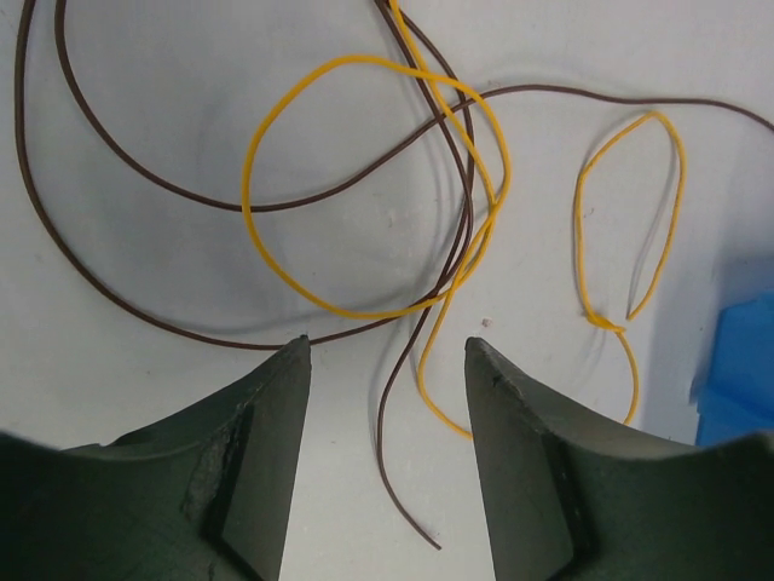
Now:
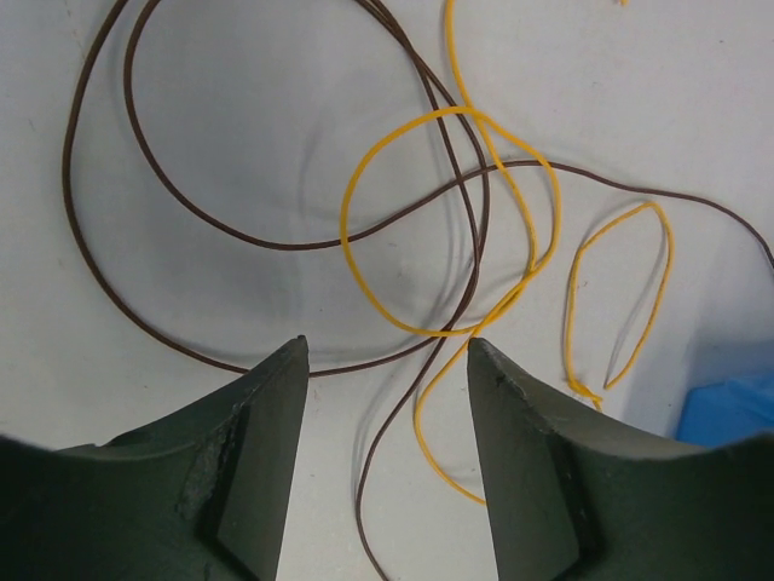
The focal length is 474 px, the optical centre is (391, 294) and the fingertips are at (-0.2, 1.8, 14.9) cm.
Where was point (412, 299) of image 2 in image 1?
[406, 251]
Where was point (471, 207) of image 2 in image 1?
[454, 145]
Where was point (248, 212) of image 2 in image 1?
[216, 175]
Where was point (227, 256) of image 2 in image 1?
[206, 228]
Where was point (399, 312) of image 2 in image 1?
[394, 266]
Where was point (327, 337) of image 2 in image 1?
[324, 300]
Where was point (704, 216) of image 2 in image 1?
[716, 119]
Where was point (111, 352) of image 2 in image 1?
[107, 342]
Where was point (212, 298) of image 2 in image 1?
[198, 274]
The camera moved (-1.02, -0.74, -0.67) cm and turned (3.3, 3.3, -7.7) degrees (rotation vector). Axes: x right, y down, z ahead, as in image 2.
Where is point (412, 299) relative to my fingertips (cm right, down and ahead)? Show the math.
In image 1: (406, 251)
Lens distortion: small
With the camera's turn undone = (406, 251) rotated by (-3.3, -3.3, 7.7) degrees = (383, 279)
Disparity in x = 383 - 412 = -29 px
Pixels from centre = 383 - 391 = -8 px
Depth = (focal length * move right - pixels from centre * move ahead) / disparity = (474 * (-1.02) - (-8) * (-0.67)) / (-29) = (-483.48 - 5.36) / (-29) = -488.84 / (-29) = 16.9 cm
Right of the camera = (x - centre x) * depth / focal length = (412 - 391) * 16.9 / 474 = 0.7 cm
Down from the camera = (y - centre y) * depth / focal length = (299 - 294) * 16.9 / 474 = 0.2 cm
Offset = (right, down, depth) - fingertips = (0.7, 0.2, 16.9) - (-0.2, 1.8, 14.9) = (0.9, -1.6, 2.0) cm
Between the fingers? no
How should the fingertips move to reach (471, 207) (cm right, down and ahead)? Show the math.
In image 1: (454, 145)
Lens distortion: small
With the camera's turn undone = (454, 145) rotated by (-3.3, -3.3, 7.7) degrees = (443, 183)
Disparity in x = 443 - 471 = -28 px
Pixels from centre = 443 - 391 = 52 px
Depth = (focal length * move right - pixels from centre * move ahead) / disparity = (474 * (-1.02) - 52 * (-0.67)) / (-28) = (-483.48 - (-34.84)) / (-28) = -448.64 / (-28) = 16.0 cm
Right of the camera = (x - centre x) * depth / focal length = (471 - 391) * 16.0 / 474 = 2.7 cm
Down from the camera = (y - centre y) * depth / focal length = (207 - 294) * 16.0 / 474 = -2.9 cm
Offset = (right, down, depth) - fingertips = (2.7, -2.9, 16.0) - (-0.2, 1.8, 14.9) = (2.9, -4.7, 1.1) cm
Between the fingers? no
